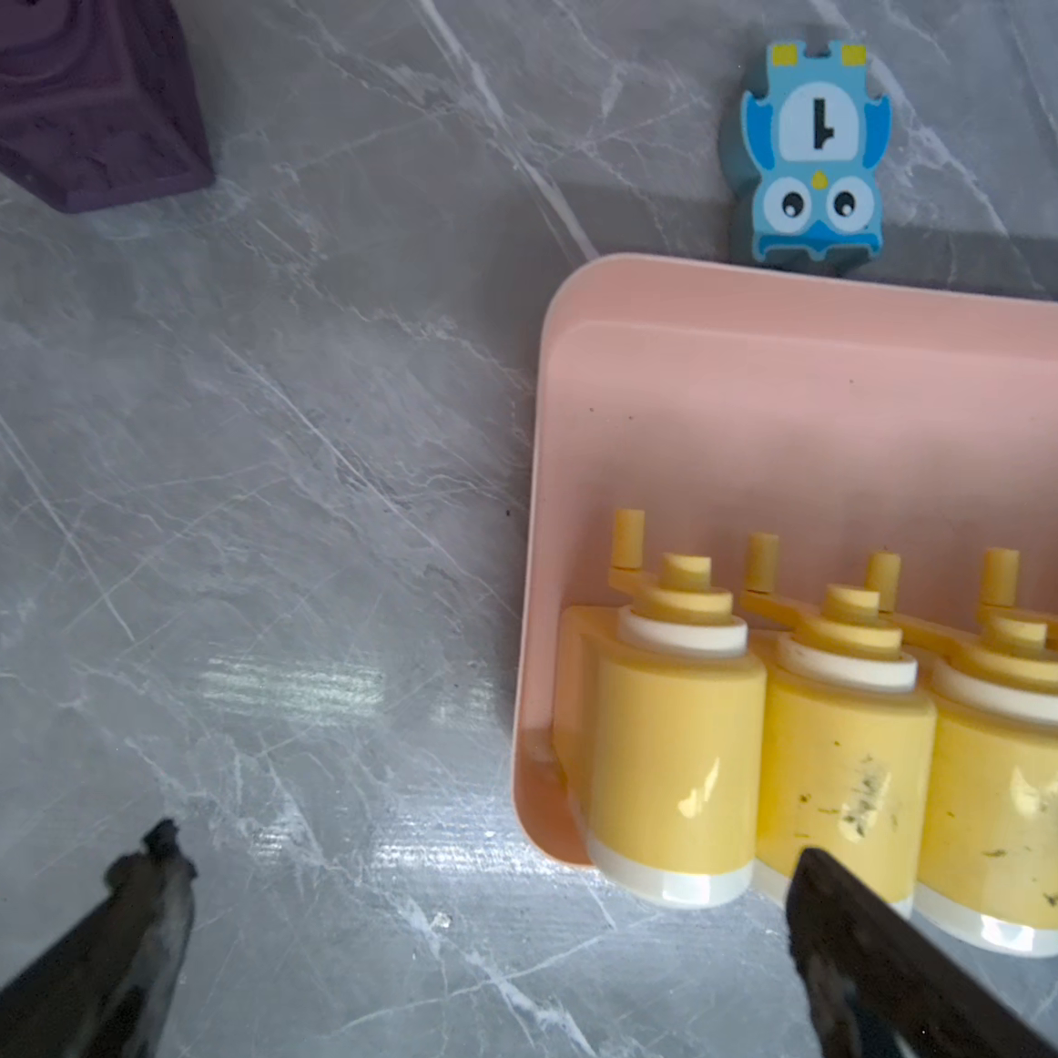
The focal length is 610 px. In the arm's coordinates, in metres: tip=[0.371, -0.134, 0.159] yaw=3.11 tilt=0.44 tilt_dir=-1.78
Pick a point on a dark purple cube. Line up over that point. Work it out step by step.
Dark purple cube: at (62, 93)
Spot straight below the gripper: (466, 661)
Offset right in the picture ≈ -0.110 m
Offset up in the picture ≈ 0.162 m
Picture right, in the arm's axes = (cos(yaw), sin(yaw)) = (cos(3.11), sin(3.11)) = (-1.000, 0.032)
Picture up, in the arm's axes = (-sin(yaw), cos(yaw)) = (-0.032, -1.000)
Move = offset right × picture right + offset up × picture up = -0.110 × (-1.000, 0.032) + 0.162 × (-0.032, -1.000) = (0.105, -0.166) m
Target = tip + move = (0.371, -0.134) + (0.105, -0.166) = (0.476, -0.300) m
Distance to move = √(0.105² + (-0.166)²) = 0.196 m
Lined up before the move (within 0.02 m)? 0.196 ≥ 0.02, so no
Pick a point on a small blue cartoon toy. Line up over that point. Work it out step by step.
Small blue cartoon toy: at (802, 130)
Spot straight below the gripper: (466, 661)
Offset right in the picture ≈ 0.116 m
Offset up in the picture ≈ 0.178 m
Picture right, in the arm's axes = (cos(yaw), sin(yaw)) = (cos(3.11), sin(3.11)) = (-1.000, 0.032)
Picture up, in the arm's axes = (-sin(yaw), cos(yaw)) = (-0.032, -1.000)
Move = offset right × picture right + offset up × picture up = 0.116 × (-1.000, 0.032) + 0.178 × (-0.032, -1.000) = (-0.122, -0.174) m
Target = tip + move = (0.371, -0.134) + (-0.122, -0.174) = (0.249, -0.308) m
Distance to move = √((-0.122)² + (-0.174)²) = 0.213 m
Lined up before the move (within 0.02 m)? 0.213 ≥ 0.02, so no
